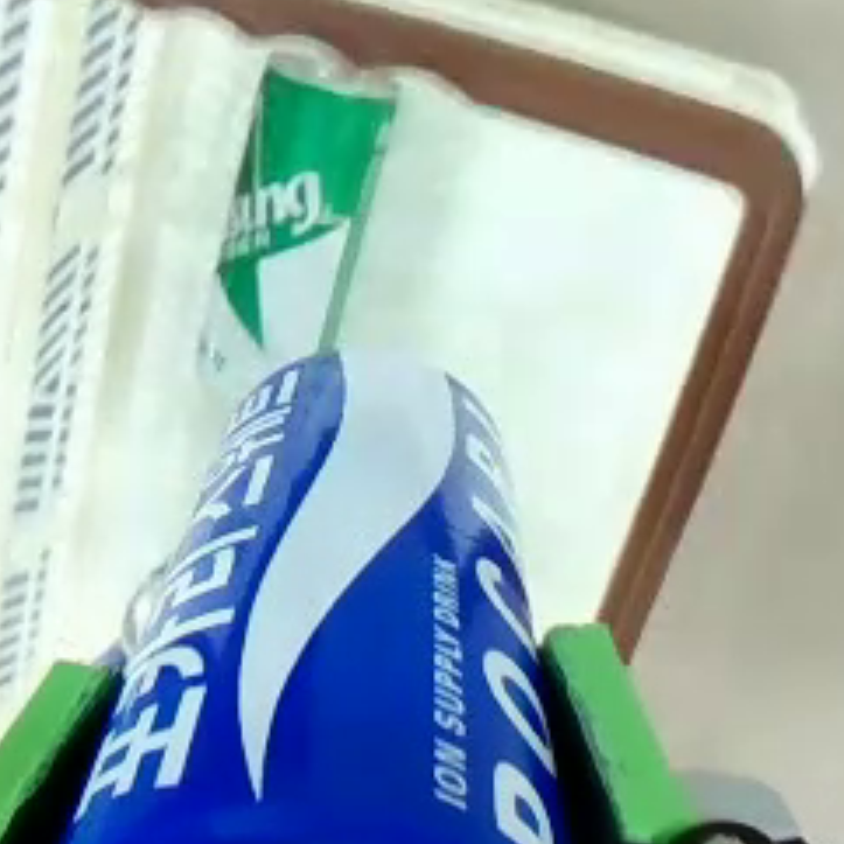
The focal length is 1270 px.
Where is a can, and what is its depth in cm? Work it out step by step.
Location: (320, 110)
Edges: (234, 207), (359, 240)
Span in the image = sqrt((359 - 234)^2 + (240 - 207)^2) = 129 px
True span: about 4.7 cm
Depth = focal length * true span / span in the image = 1270 * 4.7 / 129 = 46.3 cm
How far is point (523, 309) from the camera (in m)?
0.486
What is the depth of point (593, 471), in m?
0.494
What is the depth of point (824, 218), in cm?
43.7
